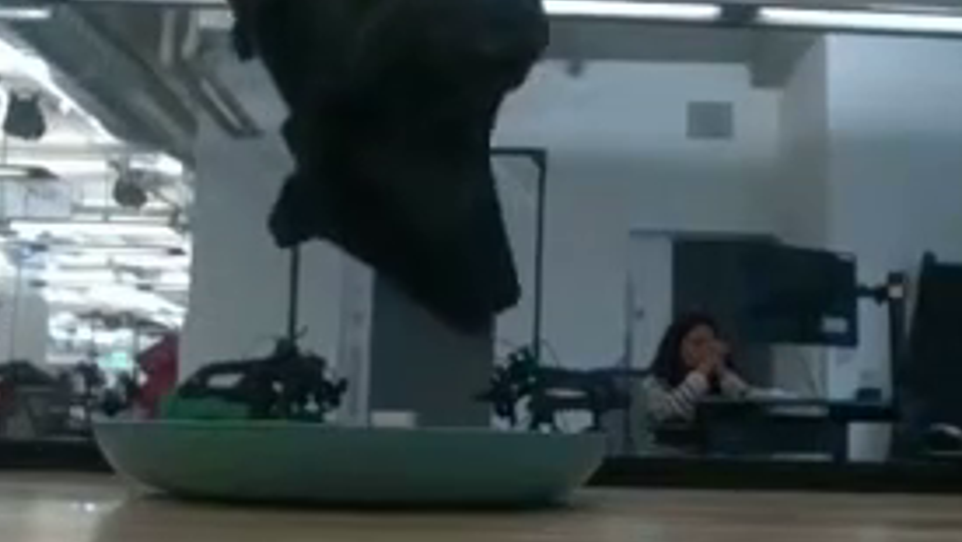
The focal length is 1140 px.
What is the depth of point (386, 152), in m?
0.388
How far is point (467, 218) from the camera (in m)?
0.404
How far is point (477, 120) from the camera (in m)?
0.406
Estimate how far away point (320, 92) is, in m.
0.401
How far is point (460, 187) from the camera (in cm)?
40.7
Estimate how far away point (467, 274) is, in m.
0.404
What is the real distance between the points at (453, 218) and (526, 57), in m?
0.095
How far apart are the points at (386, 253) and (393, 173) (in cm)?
5.6
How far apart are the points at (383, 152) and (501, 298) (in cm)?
6.8
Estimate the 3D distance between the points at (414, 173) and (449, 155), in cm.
2.0
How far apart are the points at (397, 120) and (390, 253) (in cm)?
7.2
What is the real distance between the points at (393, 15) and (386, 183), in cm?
6.9
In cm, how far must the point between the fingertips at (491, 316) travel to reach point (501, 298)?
1.8
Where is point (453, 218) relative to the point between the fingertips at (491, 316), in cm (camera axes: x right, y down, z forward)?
-1.3, -3.5, -2.5
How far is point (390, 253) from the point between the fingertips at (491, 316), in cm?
4.7
